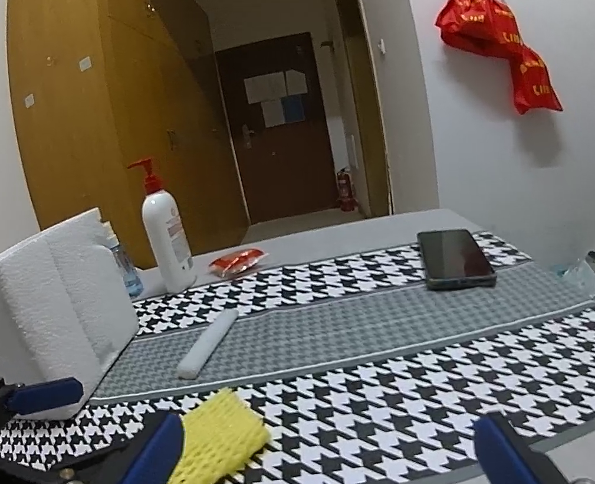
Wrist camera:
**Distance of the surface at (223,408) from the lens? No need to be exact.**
around 23 cm

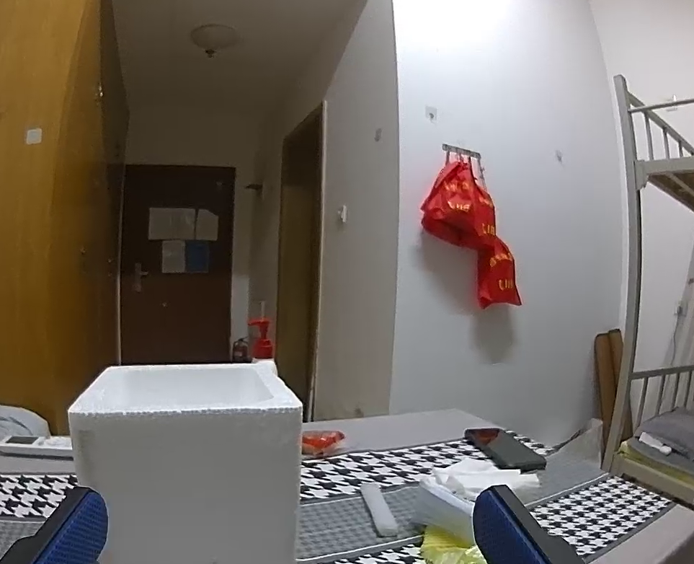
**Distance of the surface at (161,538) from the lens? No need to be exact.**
around 27 cm

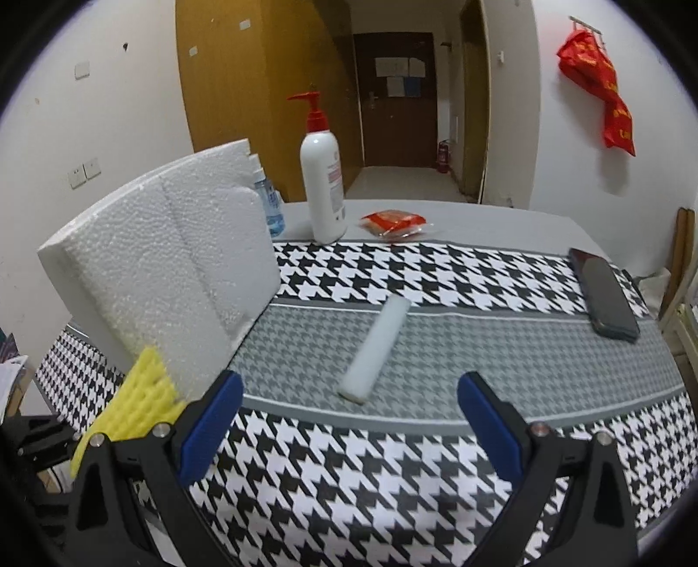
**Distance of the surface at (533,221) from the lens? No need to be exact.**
around 37 cm

